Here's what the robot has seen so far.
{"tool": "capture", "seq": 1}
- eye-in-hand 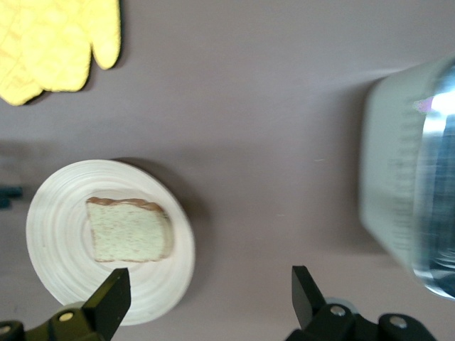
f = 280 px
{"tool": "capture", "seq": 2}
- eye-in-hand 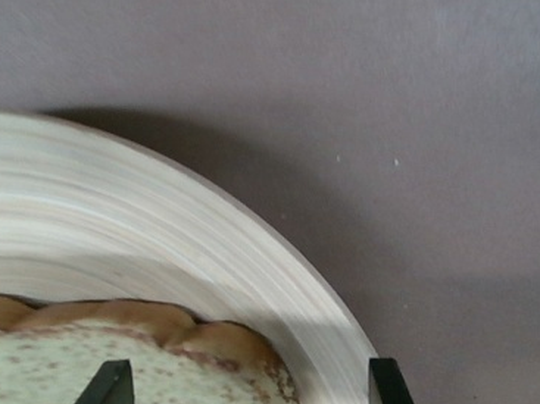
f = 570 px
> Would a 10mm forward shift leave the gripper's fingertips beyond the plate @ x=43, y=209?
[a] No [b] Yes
[a] No
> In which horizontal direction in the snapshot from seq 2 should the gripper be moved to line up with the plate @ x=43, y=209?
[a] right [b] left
[b] left
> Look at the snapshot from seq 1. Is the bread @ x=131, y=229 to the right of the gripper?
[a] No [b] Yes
[a] No
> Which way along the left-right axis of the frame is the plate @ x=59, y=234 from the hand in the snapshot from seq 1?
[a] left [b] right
[a] left
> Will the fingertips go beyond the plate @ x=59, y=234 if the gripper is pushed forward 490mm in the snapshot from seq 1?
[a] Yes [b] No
[a] Yes
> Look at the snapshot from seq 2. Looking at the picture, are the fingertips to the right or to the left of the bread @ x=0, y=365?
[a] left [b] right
[b] right
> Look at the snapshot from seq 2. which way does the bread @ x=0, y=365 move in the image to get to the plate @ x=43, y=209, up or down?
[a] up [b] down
[a] up
